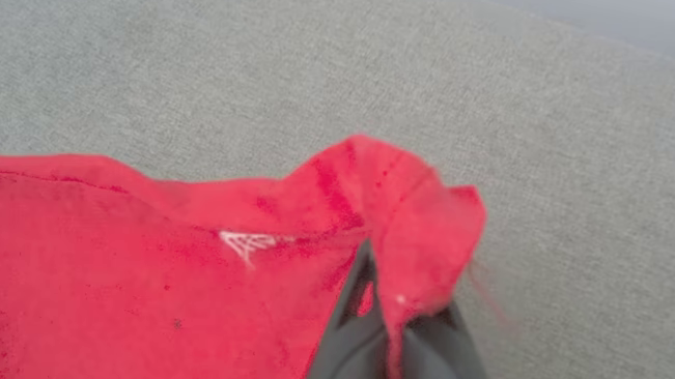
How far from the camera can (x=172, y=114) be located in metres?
0.34

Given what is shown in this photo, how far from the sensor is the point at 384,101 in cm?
31.5

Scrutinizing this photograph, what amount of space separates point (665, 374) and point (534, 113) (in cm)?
16.0

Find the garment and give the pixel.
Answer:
(401,266)

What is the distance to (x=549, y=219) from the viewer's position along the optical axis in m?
0.26

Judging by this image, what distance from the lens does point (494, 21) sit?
1.132 ft

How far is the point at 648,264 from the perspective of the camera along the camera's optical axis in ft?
0.80

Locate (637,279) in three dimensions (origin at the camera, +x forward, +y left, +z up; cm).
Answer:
(24.2, -15.4, -4.6)

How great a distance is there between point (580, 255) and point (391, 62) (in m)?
0.17

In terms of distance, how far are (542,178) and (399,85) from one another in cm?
10.6

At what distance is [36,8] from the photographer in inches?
16.01

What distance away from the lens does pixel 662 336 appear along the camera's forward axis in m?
0.23

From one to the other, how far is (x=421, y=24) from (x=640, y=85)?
0.15 meters

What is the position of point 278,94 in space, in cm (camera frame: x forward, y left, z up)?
(33.0, 3.7, 6.0)

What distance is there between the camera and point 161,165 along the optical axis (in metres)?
0.32

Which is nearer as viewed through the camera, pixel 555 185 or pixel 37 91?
pixel 555 185

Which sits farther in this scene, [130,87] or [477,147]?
[130,87]

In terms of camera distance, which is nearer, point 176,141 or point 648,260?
point 648,260
